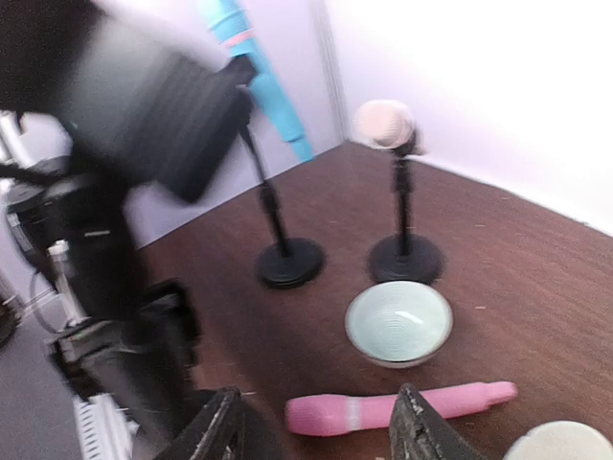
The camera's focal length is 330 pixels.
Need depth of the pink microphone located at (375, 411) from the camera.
10.8in.

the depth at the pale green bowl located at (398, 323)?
14.4in.

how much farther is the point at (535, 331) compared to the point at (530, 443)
5.4in.

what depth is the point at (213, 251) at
23.7in.

